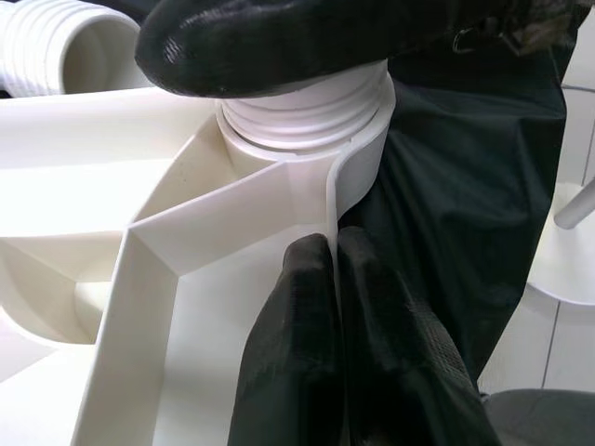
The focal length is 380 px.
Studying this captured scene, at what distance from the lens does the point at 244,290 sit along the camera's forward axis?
0.121 m

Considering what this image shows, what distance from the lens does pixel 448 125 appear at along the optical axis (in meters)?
0.132

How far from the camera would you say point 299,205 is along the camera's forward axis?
0.121m

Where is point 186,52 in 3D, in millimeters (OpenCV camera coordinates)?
(-19, -28, 61)

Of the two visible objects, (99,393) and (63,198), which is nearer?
(99,393)

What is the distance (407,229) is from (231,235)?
0.056m

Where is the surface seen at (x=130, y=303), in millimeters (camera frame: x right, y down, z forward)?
(-45, 22, 100)

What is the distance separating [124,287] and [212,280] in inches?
1.14

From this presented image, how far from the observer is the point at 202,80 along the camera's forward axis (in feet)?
0.209

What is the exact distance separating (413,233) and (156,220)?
7.7 centimetres

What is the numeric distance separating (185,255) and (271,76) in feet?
0.240

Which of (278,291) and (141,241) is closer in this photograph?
(278,291)

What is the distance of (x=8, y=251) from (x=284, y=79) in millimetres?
120

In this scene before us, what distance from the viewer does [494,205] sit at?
0.410ft

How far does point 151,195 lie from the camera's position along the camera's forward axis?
11.8 cm

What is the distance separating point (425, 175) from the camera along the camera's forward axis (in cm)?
12.5

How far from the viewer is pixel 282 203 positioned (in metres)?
0.117

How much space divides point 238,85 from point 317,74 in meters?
0.014

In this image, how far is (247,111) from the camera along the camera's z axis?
89 mm

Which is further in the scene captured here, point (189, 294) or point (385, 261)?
point (189, 294)

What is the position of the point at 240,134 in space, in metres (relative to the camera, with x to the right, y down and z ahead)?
(-0.017, -0.024, 0.104)
